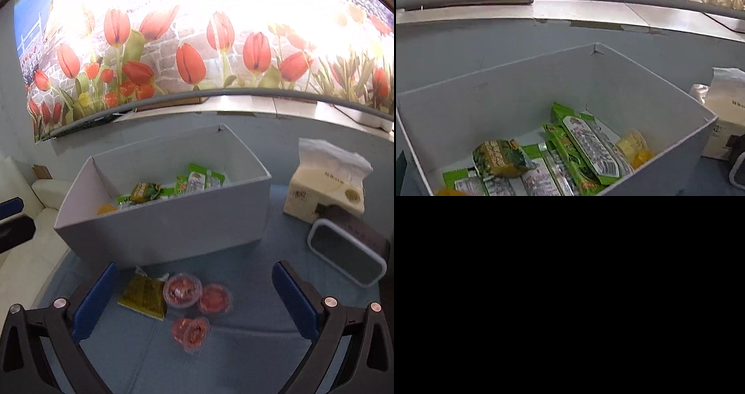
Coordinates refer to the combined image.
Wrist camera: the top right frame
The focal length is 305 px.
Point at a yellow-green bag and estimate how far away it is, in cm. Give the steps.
Pixel: (500, 158)
Opposite edges: (473, 159), (525, 159)
Size in the image = 525 - 473 = 52 px
Physical size ≈ 6.2 cm
Distance from the camera = focal length × physical size / size in the image = 305 × 6.2 / 52 = 36.4 cm
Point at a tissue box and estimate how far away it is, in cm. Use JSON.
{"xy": [737, 110], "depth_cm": 40.8}
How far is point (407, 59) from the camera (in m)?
0.445
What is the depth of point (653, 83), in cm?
37.3
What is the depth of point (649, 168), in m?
0.248
